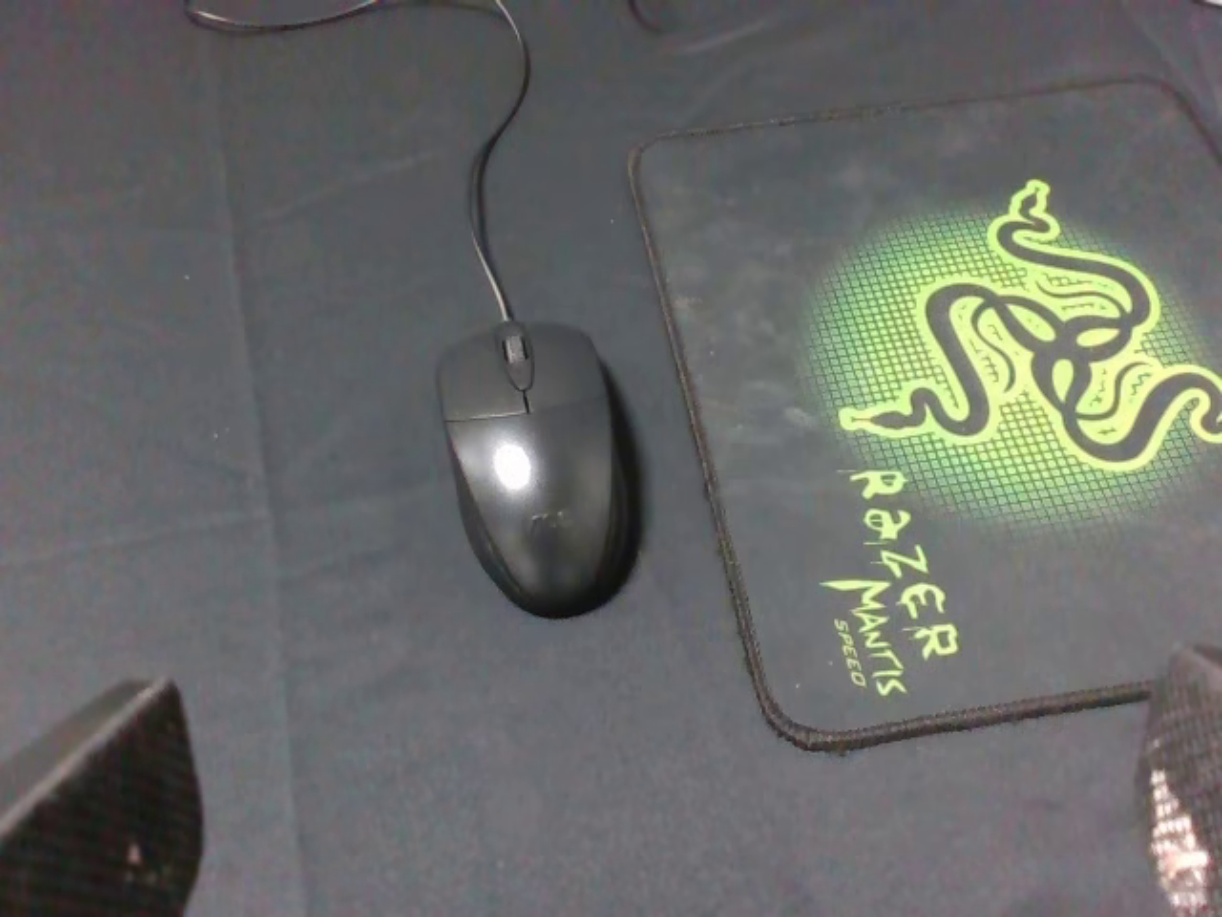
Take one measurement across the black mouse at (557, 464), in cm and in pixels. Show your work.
Actual size ≈ 5.5 cm
Edges: (457, 484), (620, 453)
Apparent size = sqrt((620 - 457)^2 + (484 - 453)^2) = 166 px
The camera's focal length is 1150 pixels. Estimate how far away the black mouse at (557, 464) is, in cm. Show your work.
Depth = focal length * actual size / apparent size = 1150 * 5.5 / 166 = 38.1 cm
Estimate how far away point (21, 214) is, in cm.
47.8
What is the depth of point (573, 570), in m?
0.370
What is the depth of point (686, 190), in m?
0.482
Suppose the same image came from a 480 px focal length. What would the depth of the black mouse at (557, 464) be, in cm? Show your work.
Depth = focal length * actual size / apparent size = 480 * 5.5 / 166 = 15.9 cm
